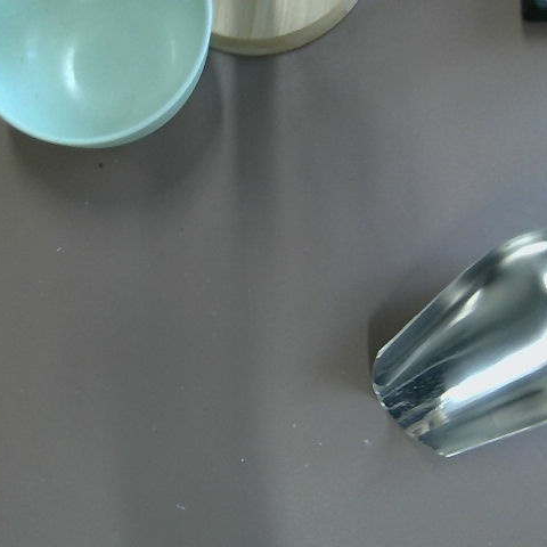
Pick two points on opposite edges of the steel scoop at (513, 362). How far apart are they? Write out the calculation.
True size: about 9.7 cm
Opposite edges: (476, 262), (537, 424)
Apparent size = sqrt((537 - 476)^2 + (424 - 262)^2) = 173 px
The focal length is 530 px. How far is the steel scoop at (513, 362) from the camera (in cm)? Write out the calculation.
Depth = focal length * true size / apparent size = 530 * 9.7 / 173 = 29.7 cm
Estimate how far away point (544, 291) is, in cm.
28.7
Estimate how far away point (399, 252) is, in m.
0.32
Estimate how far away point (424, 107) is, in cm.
32.1
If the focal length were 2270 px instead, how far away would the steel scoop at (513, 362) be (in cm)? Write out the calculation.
Depth = focal length * true size / apparent size = 2270 * 9.7 / 173 = 127.3 cm
